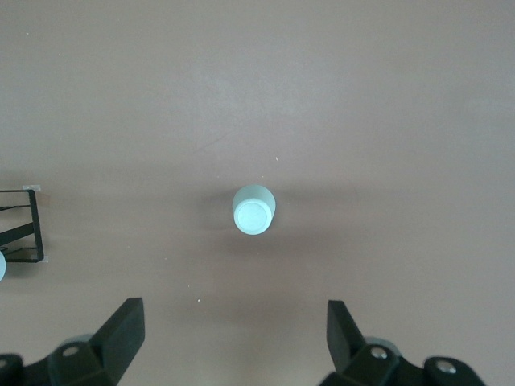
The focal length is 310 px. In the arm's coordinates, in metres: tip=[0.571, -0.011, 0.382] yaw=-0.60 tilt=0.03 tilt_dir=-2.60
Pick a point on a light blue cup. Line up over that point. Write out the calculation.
Light blue cup: pixel (254, 201)
Where the gripper would land: (252, 205)
Error right in the picture ~ 0.002 m
Error up in the picture ~ 0.006 m
Picture right, in the arm's axes = (cos(yaw), sin(yaw)) = (cos(-0.60), sin(-0.60)) = (0.825, -0.565)
Picture up, in the arm's axes = (-sin(yaw), cos(yaw)) = (0.565, 0.825)
Move = error right * picture right + error up * picture up = 0.002 * (0.825, -0.565) + 0.006 * (0.565, 0.825) = (0.005, 0.004) m
New position = tip + move = (0.571, -0.011) + (0.005, 0.004) = (0.576, -0.007) m
Distance to move = sqrt(0.005**2 + 0.004**2) = 0.006 m
Lined up before the move (within 0.02 m)? 0.006 < 0.02, so yes
